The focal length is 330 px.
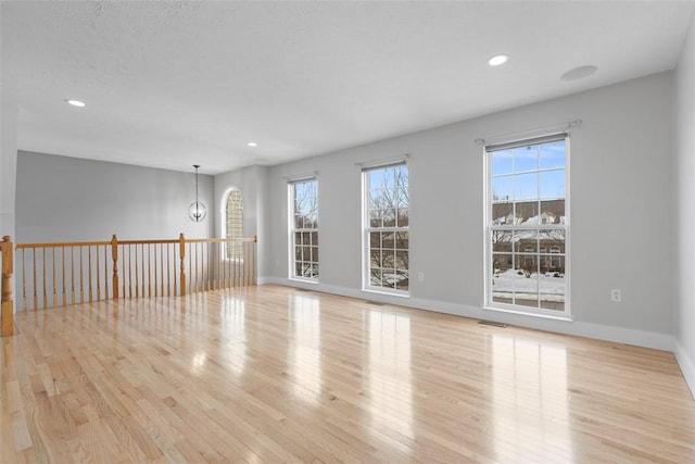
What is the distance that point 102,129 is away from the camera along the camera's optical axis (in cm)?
441

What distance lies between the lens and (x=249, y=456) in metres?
1.58

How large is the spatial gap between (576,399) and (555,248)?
184 cm

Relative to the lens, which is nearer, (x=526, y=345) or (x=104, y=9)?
(x=104, y=9)

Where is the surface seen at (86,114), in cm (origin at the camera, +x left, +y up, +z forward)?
(298, 134, 381)

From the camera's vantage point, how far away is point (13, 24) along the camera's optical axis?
2166mm

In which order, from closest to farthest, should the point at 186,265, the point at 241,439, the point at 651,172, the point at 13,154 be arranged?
the point at 241,439
the point at 651,172
the point at 13,154
the point at 186,265

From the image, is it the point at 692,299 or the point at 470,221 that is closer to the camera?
the point at 692,299

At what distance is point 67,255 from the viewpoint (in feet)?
20.0

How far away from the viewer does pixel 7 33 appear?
7.40ft

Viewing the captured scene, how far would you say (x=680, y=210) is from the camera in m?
2.65

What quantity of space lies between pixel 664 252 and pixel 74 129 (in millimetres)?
6718

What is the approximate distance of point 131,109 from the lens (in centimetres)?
365

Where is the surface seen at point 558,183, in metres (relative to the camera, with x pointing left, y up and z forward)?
(-2.23, 0.52, 3.53)

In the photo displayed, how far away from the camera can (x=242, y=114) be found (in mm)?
3863

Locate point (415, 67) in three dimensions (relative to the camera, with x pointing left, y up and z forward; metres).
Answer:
(-0.57, 1.37, 2.79)

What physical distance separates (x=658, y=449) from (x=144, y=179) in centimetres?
823

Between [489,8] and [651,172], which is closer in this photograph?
[489,8]

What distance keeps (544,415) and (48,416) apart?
2849mm

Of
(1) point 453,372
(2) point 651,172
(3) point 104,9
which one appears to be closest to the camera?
(3) point 104,9

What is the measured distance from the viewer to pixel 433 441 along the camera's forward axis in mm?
1691

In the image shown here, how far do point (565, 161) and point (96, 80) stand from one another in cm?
455

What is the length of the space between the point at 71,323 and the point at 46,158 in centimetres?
373
